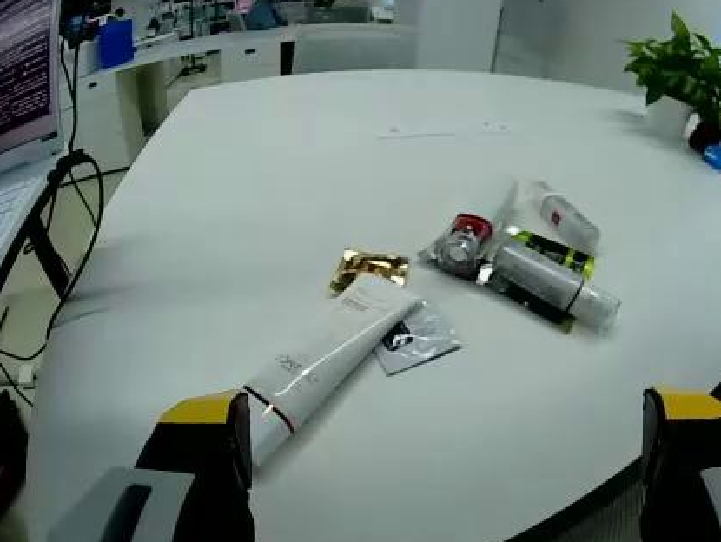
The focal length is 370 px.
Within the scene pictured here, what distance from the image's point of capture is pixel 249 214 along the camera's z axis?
420 mm

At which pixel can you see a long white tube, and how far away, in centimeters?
(327, 365), 24.0 centimeters

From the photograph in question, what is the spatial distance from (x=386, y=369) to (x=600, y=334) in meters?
0.189

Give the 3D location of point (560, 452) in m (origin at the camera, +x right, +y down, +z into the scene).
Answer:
(0.126, 0.127, 0.199)

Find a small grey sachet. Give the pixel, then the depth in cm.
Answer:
(417, 339), 28.0 cm

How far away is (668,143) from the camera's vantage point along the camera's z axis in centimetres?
69.5

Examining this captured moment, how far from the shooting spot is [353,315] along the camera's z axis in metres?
0.279

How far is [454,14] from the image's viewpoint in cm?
228.1

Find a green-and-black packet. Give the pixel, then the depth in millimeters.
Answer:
(575, 259), 337 millimeters

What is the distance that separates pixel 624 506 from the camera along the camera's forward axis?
16.0cm

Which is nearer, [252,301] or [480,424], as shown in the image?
[480,424]

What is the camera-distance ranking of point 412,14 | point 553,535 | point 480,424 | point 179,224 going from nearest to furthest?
point 553,535
point 480,424
point 179,224
point 412,14

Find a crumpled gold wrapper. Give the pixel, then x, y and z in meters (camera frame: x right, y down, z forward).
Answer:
[367, 270], at (0.007, -0.001, 0.342)

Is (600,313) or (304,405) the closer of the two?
(304,405)

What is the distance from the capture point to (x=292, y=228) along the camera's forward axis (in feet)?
1.305

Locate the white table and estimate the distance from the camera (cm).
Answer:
[296,160], 52.6 cm

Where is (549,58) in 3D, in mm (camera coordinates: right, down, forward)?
(1526, -1796, 2405)

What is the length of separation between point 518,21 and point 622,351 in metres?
3.529

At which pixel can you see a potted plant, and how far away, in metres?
(687,73), 0.560 metres

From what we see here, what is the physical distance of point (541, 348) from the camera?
0.872 ft

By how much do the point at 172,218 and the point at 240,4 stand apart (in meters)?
4.948

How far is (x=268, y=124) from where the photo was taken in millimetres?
657

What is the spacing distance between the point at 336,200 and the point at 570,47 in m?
2.909
